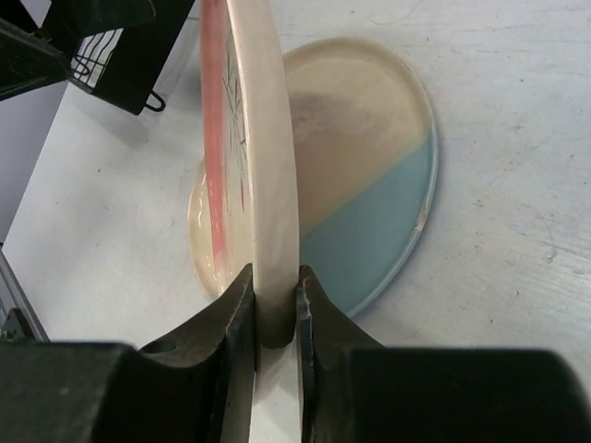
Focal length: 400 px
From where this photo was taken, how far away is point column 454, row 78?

23cm

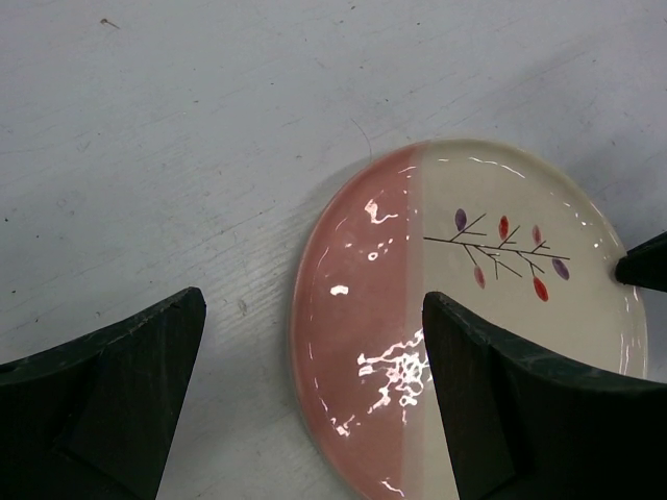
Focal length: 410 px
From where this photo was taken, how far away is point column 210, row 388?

20cm

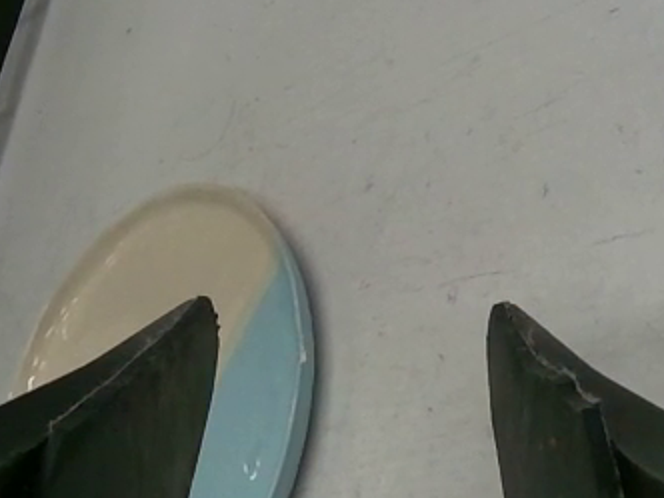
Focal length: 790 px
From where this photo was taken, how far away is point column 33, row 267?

48cm

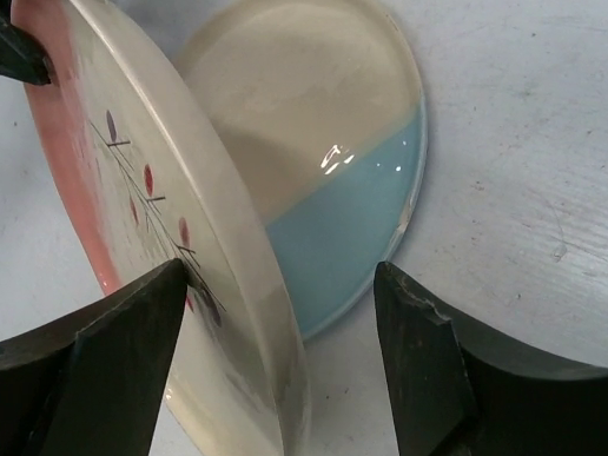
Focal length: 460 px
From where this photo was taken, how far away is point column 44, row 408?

7cm

